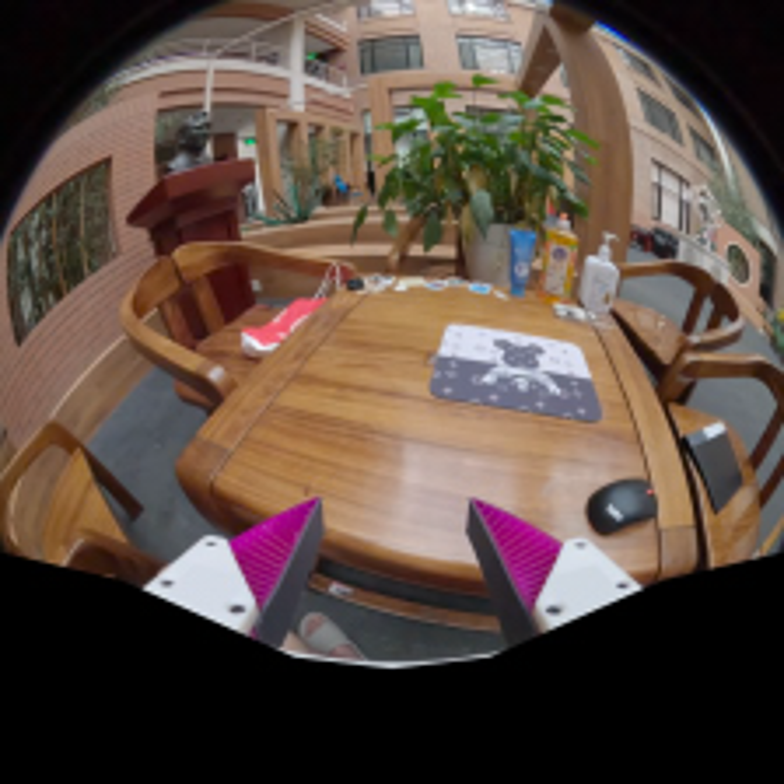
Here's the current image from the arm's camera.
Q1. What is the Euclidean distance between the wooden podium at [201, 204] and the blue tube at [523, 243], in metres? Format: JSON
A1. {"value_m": 1.514}

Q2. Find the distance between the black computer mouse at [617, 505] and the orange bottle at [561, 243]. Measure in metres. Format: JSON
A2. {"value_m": 0.561}

